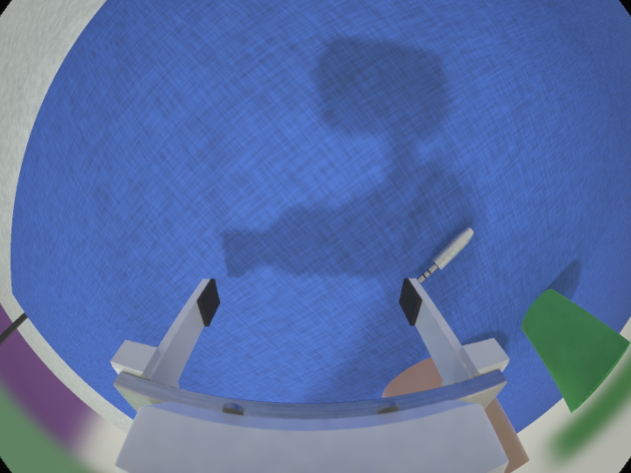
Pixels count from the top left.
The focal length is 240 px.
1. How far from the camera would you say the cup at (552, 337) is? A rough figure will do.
109 mm
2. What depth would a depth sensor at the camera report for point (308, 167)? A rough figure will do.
104 mm
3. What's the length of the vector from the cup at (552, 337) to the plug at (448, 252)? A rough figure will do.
135 mm
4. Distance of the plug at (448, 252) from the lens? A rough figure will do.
114 mm
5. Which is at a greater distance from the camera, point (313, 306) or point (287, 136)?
Point (313, 306)
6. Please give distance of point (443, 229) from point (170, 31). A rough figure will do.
179 mm
